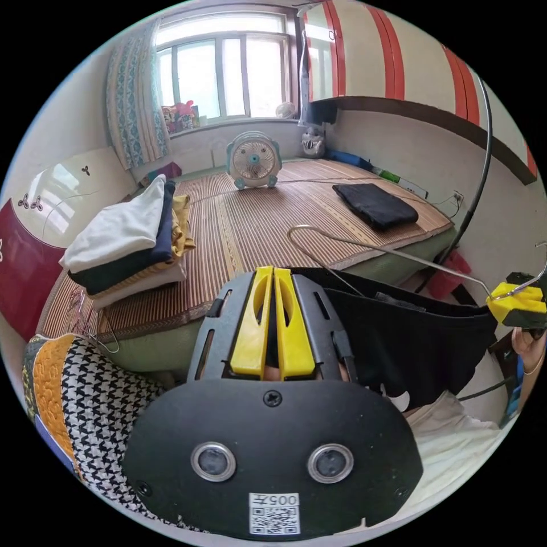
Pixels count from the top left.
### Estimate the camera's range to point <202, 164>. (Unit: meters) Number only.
1.634

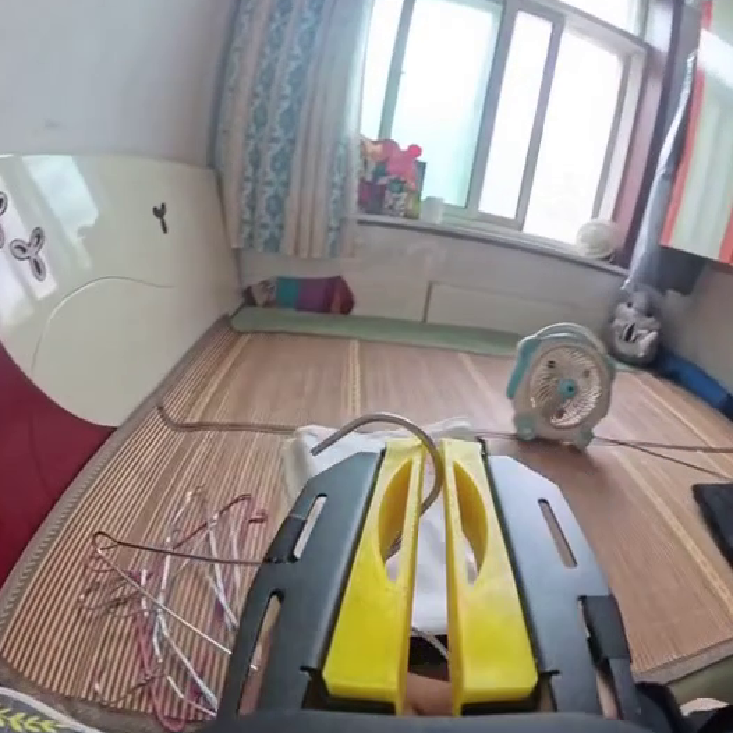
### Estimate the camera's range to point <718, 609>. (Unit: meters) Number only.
0.534

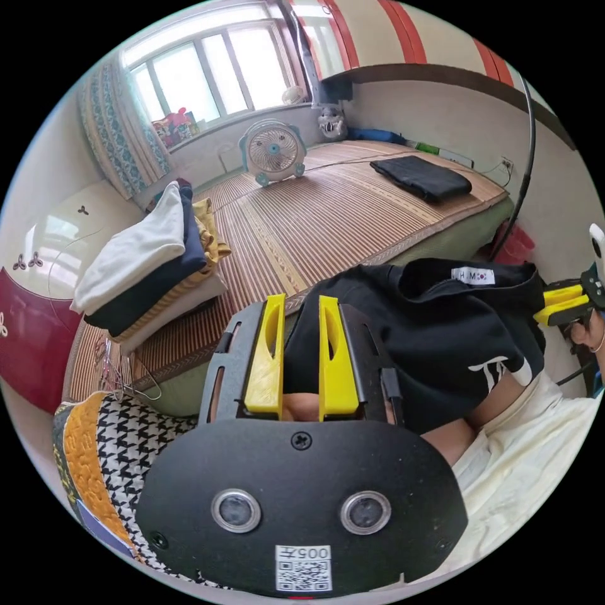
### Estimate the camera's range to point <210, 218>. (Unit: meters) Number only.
0.449

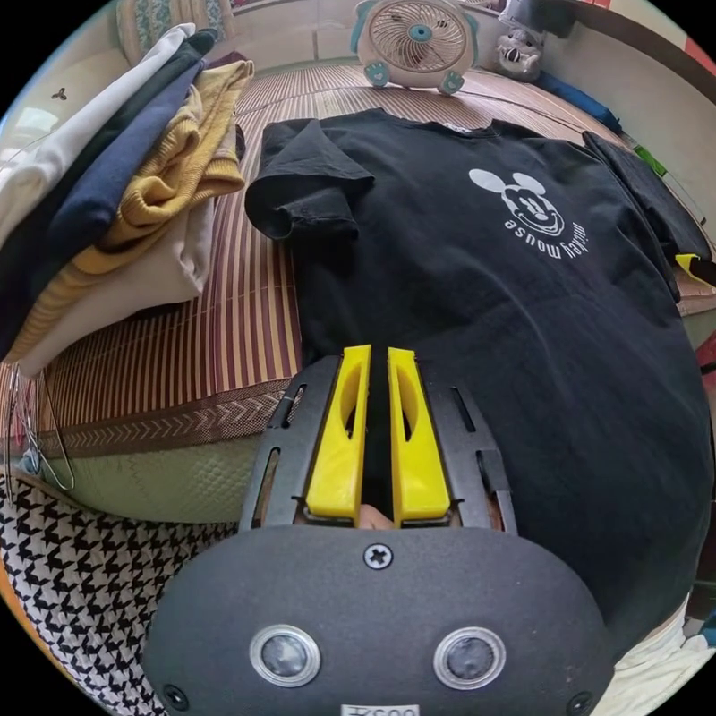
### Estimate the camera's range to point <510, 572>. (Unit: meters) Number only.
0.038

